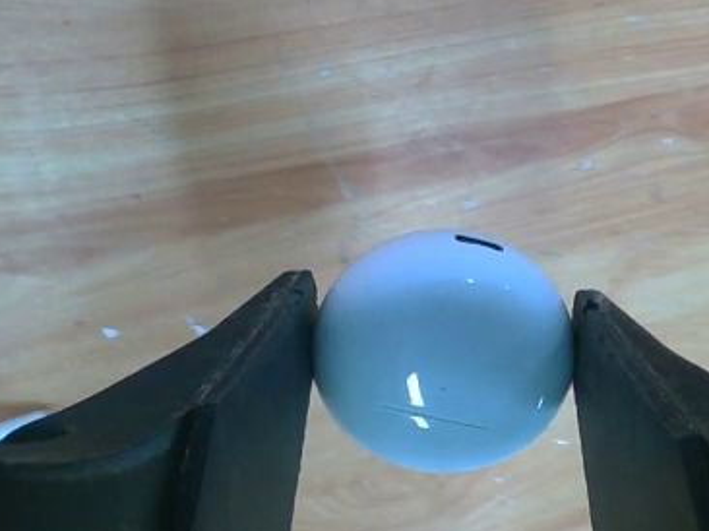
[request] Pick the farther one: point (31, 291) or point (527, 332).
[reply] point (31, 291)
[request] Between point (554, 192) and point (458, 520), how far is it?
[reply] approx. 114mm
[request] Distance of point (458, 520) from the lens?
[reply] approx. 256mm
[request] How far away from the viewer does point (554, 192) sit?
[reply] approx. 225mm
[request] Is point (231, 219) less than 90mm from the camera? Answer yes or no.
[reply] no
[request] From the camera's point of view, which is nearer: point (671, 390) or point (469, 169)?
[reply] point (671, 390)
